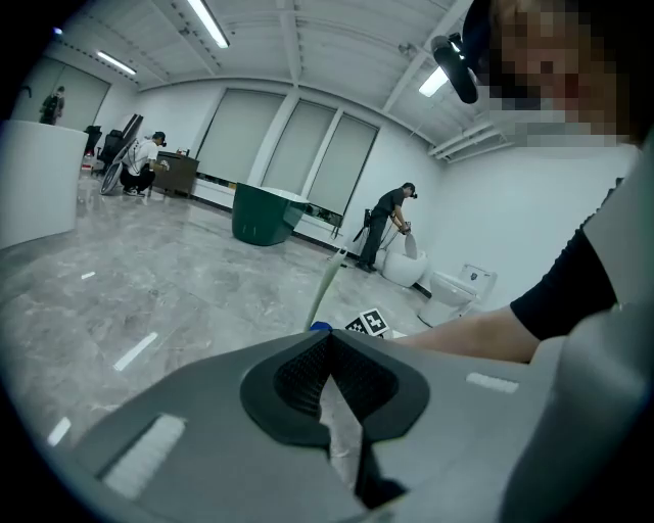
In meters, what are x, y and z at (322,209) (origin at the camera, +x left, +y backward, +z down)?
(0.143, -2.815, -0.895)

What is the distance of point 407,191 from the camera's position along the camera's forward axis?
2176mm

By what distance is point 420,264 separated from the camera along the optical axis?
84.06 inches

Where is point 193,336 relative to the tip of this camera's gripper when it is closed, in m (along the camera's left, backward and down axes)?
(0.435, -0.249, 0.195)

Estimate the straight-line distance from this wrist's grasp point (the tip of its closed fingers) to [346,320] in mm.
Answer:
775

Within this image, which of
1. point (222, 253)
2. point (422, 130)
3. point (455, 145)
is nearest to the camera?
point (222, 253)

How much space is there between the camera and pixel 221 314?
19.81 inches

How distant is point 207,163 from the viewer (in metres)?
2.382

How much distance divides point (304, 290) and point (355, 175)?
2505mm

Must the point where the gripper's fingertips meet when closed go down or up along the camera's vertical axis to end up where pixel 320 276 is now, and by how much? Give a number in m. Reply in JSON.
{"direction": "down", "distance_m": 0.110}

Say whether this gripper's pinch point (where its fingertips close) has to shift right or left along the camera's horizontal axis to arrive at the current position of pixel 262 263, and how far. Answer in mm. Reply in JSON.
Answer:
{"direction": "left", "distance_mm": 520}

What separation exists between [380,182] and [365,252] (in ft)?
4.559

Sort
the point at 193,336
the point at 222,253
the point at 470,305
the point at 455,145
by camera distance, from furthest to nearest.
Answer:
the point at 455,145, the point at 470,305, the point at 222,253, the point at 193,336

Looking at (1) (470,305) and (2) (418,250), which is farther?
(2) (418,250)

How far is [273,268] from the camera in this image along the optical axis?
1.105 m

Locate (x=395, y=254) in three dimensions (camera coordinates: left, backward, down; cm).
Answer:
(-98.3, -219.9, -4.1)

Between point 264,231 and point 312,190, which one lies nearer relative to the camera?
point 264,231

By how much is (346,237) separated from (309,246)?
78.7 centimetres

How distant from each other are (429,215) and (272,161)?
126.42 inches

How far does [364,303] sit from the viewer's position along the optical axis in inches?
44.08

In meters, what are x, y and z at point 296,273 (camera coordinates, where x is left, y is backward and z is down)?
(0.259, -1.188, 0.123)

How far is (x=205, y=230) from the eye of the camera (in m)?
1.228

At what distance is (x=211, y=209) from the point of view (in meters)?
2.153

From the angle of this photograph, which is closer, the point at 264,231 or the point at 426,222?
the point at 264,231

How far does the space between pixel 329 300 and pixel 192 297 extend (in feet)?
2.423

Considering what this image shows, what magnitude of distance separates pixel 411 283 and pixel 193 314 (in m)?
2.538

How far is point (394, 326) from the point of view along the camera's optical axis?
941mm
